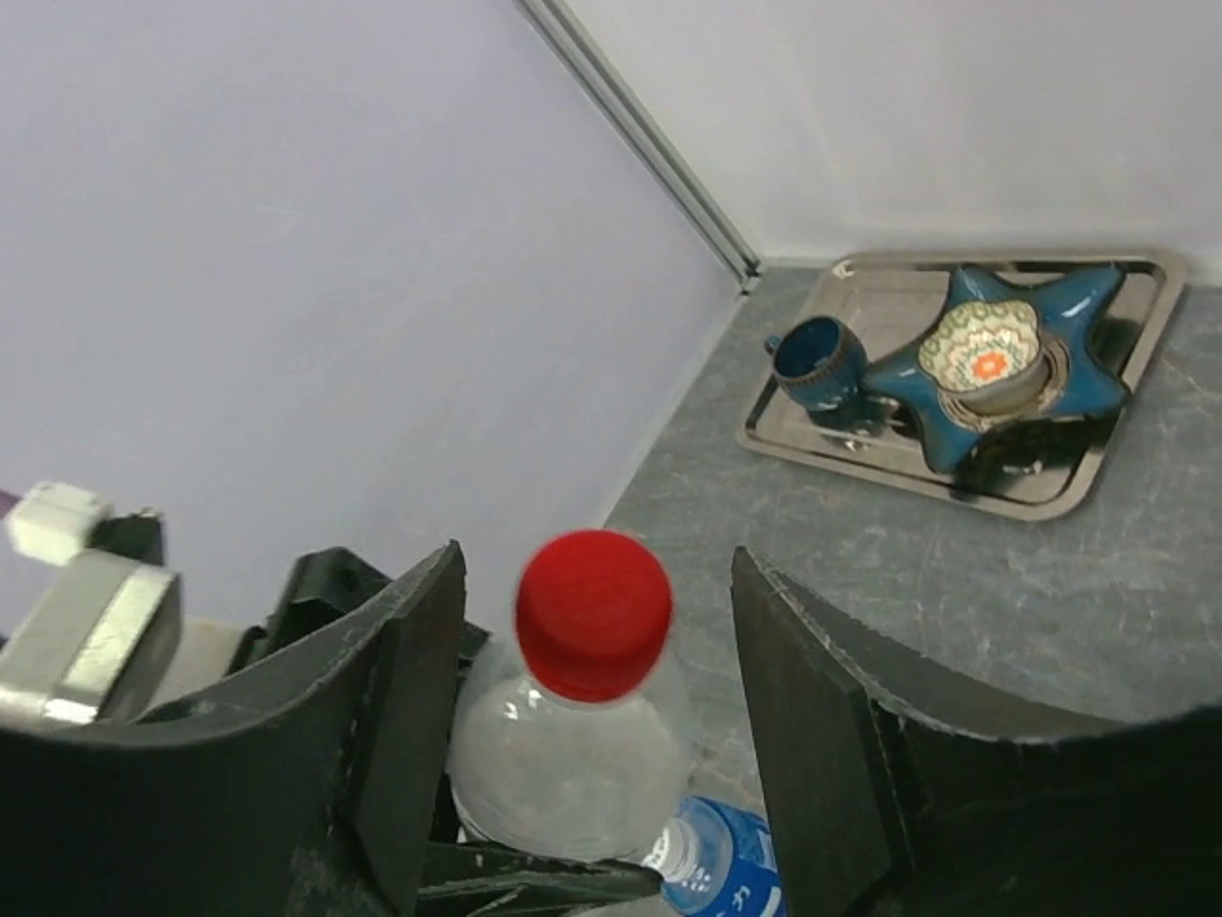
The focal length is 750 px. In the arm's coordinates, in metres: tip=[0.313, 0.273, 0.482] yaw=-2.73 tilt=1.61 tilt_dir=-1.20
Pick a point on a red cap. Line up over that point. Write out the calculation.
Red cap: at (596, 606)
Spot straight below the gripper: (597, 564)
Gap right in the image ≈ -0.002 m
Gap up in the image ≈ -0.008 m
Image right, in the arm's axes = (cos(yaw), sin(yaw)) = (cos(-2.73), sin(-2.73)) = (-0.916, -0.400)
Image up, in the arm's axes = (-sin(yaw), cos(yaw)) = (0.400, -0.916)
Move = gap right × image right + gap up × image up = -0.002 × (-0.916, -0.400) + (-0.008) × (0.400, -0.916) = (-0.001, 0.008) m
Target = tip + move = (0.313, 0.273) + (-0.001, 0.008) = (0.312, 0.281) m
Length of the move = √((-0.001)² + 0.008²) = 0.008 m
Already lined up (within 0.02 m)? 0.008 < 0.02, so yes
